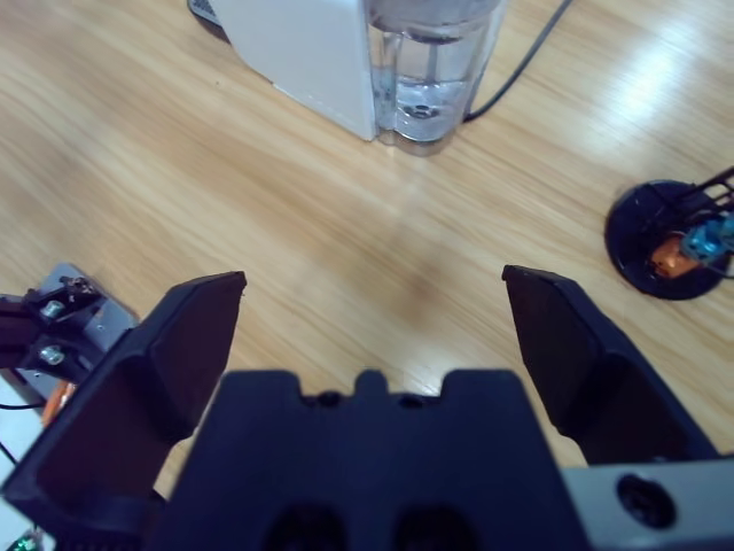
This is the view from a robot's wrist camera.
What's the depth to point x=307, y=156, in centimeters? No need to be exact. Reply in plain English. Point x=307, y=156 has a depth from the camera of 34 cm.
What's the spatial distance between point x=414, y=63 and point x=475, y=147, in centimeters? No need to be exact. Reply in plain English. Measured point to point, point x=414, y=63 and point x=475, y=147 are 13 cm apart.
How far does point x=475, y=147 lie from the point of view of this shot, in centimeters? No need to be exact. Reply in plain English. From where the picture was taken, point x=475, y=147 is about 33 cm away.
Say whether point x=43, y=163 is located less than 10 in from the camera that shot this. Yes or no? No
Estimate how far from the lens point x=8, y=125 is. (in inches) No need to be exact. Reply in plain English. From the viewpoint of this photo, point x=8, y=125 is 15 in away.
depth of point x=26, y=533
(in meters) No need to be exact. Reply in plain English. From the lens, point x=26, y=533 is about 0.30 m away.
